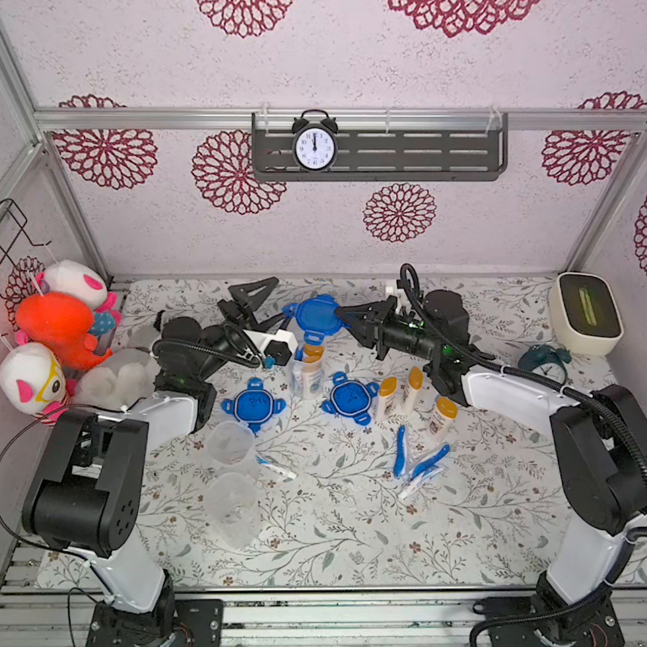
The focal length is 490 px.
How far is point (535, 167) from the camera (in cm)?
105.7
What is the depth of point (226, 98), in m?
0.936
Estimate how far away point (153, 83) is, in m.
0.913
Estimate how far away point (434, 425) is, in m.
0.922
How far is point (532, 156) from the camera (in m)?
1.038
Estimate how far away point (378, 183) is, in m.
1.090
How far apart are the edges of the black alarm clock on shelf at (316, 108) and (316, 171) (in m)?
0.126
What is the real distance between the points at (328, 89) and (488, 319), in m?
0.623
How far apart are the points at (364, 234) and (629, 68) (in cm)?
60.2
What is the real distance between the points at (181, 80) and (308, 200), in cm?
35.6
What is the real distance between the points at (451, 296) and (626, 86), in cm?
58.7
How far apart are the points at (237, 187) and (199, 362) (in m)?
0.511
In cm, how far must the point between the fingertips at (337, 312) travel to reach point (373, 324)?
9.9
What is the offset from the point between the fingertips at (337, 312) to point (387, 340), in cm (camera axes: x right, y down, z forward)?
8.0, 4.6, -6.2
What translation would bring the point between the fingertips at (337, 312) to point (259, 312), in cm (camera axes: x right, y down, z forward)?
-12.6, 0.2, -8.7
